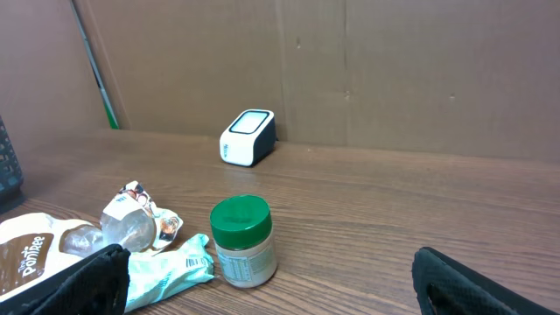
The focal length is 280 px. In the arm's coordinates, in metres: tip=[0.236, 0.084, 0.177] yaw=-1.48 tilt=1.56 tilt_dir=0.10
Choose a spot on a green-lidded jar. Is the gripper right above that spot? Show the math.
Green-lidded jar: pixel (240, 215)
Going straight down, the gripper lands: below the image
Gap right in the image ≈ -0.052 m
Gap up in the image ≈ 0.176 m
Image right, in the arm's axes = (cos(yaw), sin(yaw)) = (cos(-1.48), sin(-1.48)) = (0.091, -0.996)
Image up, in the arm's axes = (-sin(yaw), cos(yaw)) = (0.996, 0.091)
Move = gap right × image right + gap up × image up = -0.052 × (0.091, -0.996) + 0.176 × (0.996, 0.091) = (0.171, 0.068) m
Target = tip + move = (0.236, 0.084) + (0.171, 0.068) = (0.407, 0.152) m
Distance to move = √(0.171² + 0.068²) = 0.184 m
Lined up (within 0.02 m)? 0.184 ≥ 0.02, so no
